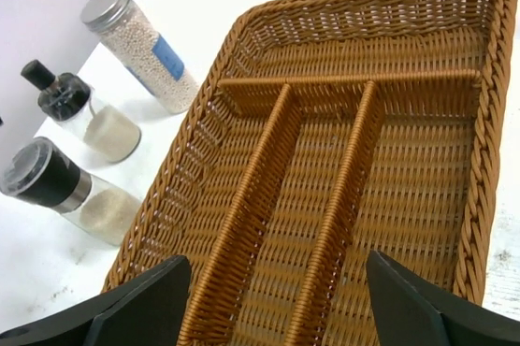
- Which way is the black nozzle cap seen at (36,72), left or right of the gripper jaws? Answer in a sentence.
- To line up with the black nozzle cap seen at (36,72), the gripper must shift left.
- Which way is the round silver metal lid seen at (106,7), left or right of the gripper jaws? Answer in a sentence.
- To line up with the round silver metal lid seen at (106,7), the gripper must shift left.
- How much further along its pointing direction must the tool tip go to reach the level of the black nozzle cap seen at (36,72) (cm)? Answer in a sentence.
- The gripper's remaining advance to be level with the black nozzle cap seen at (36,72) is 30.0 cm.
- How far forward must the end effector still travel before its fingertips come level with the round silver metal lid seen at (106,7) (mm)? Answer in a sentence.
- The approach depth from the fingertips to the round silver metal lid seen at (106,7) is about 332 mm.
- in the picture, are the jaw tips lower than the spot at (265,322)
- No.
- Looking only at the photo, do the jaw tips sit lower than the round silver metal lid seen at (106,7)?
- Yes.
